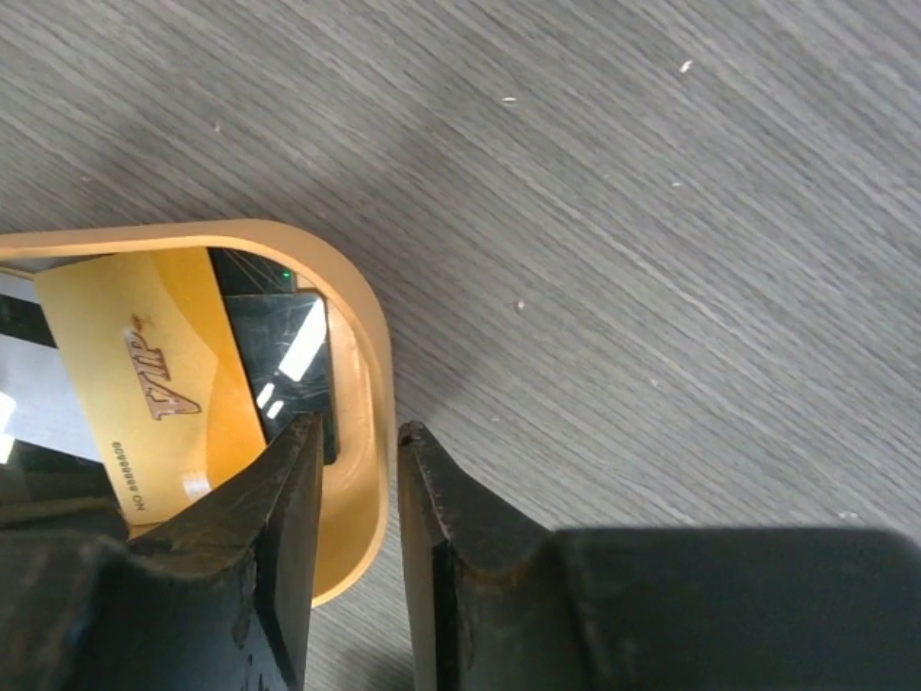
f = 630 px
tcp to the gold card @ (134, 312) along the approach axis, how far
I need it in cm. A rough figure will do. 4 centimeters
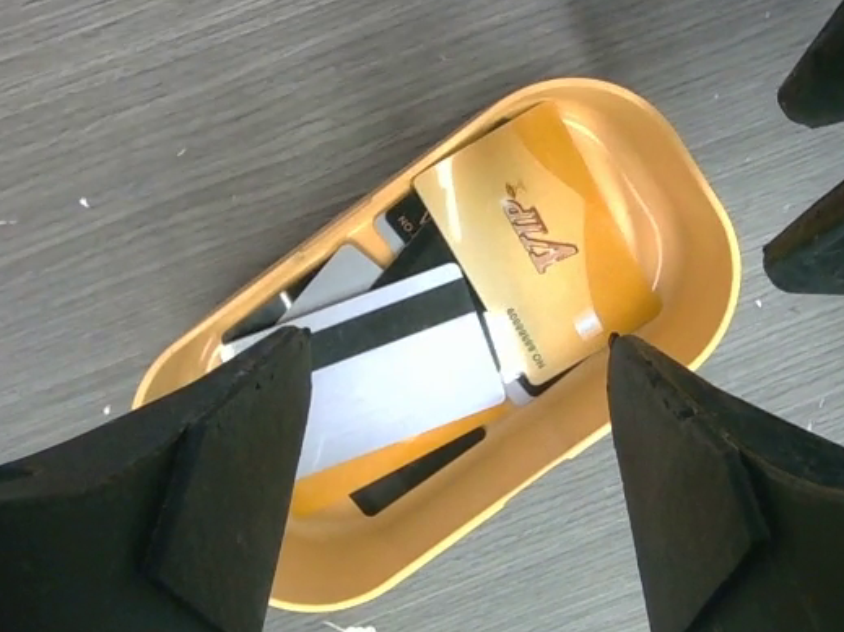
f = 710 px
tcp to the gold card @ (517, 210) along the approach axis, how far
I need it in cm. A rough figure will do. 8 centimeters
